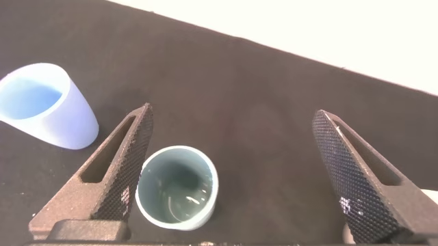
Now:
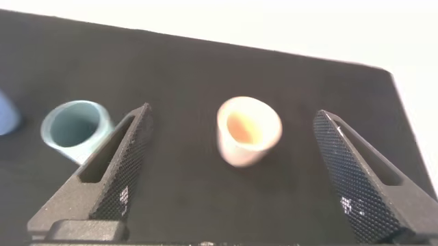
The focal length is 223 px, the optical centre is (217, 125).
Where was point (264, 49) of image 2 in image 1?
[404, 88]
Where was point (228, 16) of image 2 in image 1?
[367, 38]
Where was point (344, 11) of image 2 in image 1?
out of view
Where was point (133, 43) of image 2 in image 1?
[236, 55]
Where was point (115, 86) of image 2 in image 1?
[209, 109]
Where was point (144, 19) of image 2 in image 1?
[253, 27]
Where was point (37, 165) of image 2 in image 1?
hidden
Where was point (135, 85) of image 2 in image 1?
[233, 111]
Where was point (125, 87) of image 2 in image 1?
[221, 112]
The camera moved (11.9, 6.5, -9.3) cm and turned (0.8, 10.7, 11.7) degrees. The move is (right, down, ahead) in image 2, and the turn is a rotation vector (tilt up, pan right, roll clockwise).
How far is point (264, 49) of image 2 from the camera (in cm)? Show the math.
Same point in image 1: (404, 88)
Lens distortion: small
With the camera's turn undone = (404, 88) rotated by (-0.8, -10.7, -11.7) degrees = (333, 67)
Disparity in x = 333 - 264 = 69 px
Pixels from centre = 333 - 217 = 116 px
Depth = (focal length * move right - pixels from centre * move ahead) / disparity = (223 * 11.9 - 116 * (-9.3)) / 69 = (2653.7 - (-1078.8)) / 69 = 3732.5 / 69 = 54.1 cm
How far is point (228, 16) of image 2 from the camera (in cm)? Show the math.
Same point in image 1: (367, 38)
Lens distortion: small
With the camera's turn undone = (367, 38) rotated by (-0.8, -10.7, -11.7) degrees = (295, 27)
Disparity in x = 295 - 228 = 67 px
Pixels from centre = 295 - 217 = 78 px
Depth = (focal length * move right - pixels from centre * move ahead) / disparity = (223 * 11.9 - 78 * (-9.3)) / 67 = (2653.7 - (-725.4)) / 67 = 3379.1 / 67 = 50.4 cm
